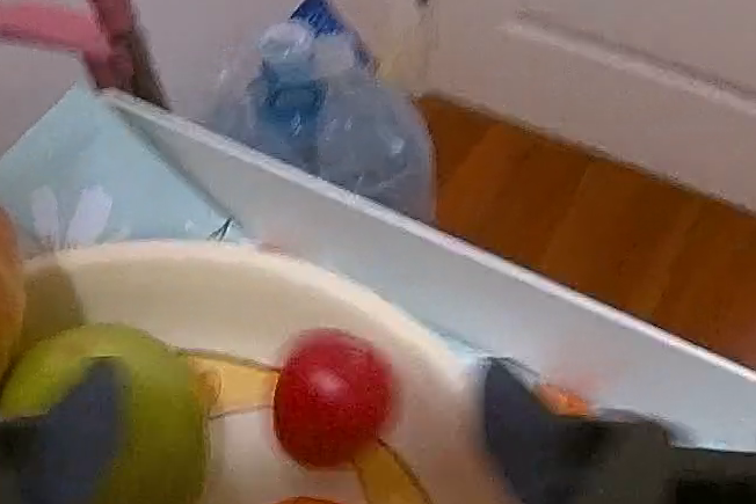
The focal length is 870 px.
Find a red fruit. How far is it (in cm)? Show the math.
Pixel: (335, 391)
Edge pixels: (301, 462), (361, 341)
Size in the image = √((361 − 301)² + (462 − 341)²) = 135 px
Actual size ≈ 3.4 cm
Distance from the camera = focal length × actual size / size in the image = 870 × 3.4 / 135 = 21.9 cm
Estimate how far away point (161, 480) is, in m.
0.187
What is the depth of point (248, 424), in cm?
22.7
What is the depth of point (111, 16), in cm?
43.9
